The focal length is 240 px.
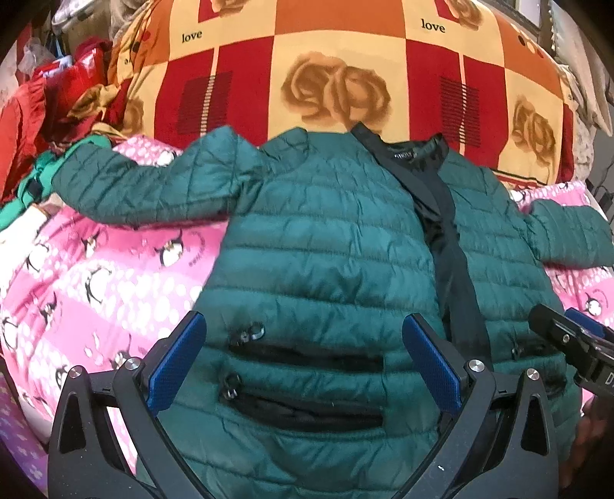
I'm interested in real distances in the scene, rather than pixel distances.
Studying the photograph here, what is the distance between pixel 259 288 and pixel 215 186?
0.129m

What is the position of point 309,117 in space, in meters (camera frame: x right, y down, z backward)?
(0.010, -0.240, -0.377)

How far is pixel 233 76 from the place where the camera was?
0.365 meters

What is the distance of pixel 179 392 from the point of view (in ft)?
0.426

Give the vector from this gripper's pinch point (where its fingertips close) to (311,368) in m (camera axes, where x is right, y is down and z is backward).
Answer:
(0.006, 0.045, -0.018)

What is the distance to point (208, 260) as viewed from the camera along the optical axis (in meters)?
0.227

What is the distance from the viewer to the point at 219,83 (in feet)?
1.216

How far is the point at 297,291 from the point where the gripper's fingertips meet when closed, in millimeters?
55

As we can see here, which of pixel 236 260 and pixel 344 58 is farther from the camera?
pixel 344 58

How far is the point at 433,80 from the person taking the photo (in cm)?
31.8

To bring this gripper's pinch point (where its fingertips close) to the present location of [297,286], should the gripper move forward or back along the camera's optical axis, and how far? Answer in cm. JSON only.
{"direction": "forward", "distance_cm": 5.8}

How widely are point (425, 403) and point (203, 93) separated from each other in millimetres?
579

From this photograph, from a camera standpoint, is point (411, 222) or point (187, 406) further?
point (411, 222)

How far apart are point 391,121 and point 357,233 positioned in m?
0.281

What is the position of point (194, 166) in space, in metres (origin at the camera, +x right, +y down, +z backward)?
(-0.133, -0.103, -0.252)

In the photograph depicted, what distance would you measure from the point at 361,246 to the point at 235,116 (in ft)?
1.172

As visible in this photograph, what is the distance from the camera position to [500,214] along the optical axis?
291 millimetres

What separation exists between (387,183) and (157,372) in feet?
1.041

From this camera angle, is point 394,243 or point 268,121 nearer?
point 394,243

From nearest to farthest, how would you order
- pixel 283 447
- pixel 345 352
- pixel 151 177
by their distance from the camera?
pixel 283 447, pixel 345 352, pixel 151 177

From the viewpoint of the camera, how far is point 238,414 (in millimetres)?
126

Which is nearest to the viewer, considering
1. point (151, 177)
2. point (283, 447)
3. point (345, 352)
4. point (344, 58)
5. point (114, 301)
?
point (283, 447)

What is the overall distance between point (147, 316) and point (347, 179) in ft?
0.897

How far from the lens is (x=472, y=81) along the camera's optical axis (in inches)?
11.81

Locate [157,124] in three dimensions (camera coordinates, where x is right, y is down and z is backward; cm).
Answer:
(-32.3, -28.0, -39.3)

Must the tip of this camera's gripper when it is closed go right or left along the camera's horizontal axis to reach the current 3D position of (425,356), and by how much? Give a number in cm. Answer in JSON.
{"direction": "right", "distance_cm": 5.2}

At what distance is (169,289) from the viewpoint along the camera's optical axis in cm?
19.9
